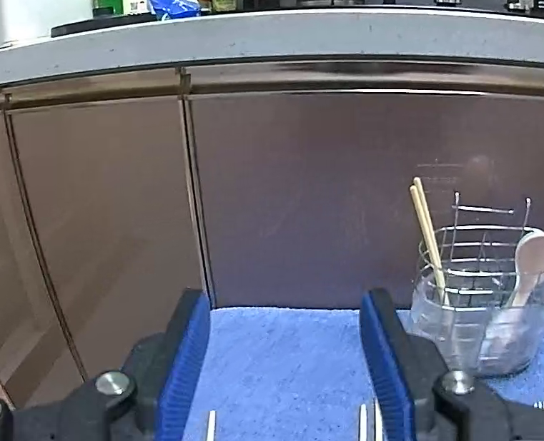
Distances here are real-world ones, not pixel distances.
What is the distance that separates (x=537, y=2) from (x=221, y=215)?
2.082 feet

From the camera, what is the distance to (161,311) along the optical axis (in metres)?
0.58

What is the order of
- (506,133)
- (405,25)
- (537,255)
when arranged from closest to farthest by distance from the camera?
(537,255) < (405,25) < (506,133)

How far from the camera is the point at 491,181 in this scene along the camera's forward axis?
1.425ft

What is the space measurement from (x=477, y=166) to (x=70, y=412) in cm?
45.2

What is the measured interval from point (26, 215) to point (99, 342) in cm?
22.7

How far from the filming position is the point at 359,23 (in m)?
0.38

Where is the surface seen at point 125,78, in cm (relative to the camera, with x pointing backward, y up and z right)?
(-44.5, 15.4, -16.2)

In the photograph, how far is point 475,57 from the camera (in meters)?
0.38

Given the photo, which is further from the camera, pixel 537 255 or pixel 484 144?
pixel 484 144

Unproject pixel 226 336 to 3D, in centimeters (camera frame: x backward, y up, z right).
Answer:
(-49.4, -13.4, -5.2)

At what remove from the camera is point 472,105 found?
0.40 m

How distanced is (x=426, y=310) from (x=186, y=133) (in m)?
0.31

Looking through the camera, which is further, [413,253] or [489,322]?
[413,253]

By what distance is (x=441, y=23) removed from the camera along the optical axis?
36.6 cm

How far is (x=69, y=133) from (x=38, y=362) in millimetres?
461

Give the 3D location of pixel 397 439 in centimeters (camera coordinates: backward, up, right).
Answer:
(-7.5, -4.3, 2.4)

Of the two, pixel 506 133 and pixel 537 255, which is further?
pixel 506 133

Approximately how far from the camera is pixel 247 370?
444 mm

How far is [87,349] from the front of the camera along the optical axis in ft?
2.13

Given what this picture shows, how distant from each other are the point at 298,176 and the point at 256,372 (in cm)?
21.2

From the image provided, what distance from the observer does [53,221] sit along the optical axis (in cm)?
54.8

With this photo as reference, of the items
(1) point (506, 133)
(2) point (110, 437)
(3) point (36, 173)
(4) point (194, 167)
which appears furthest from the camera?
(3) point (36, 173)
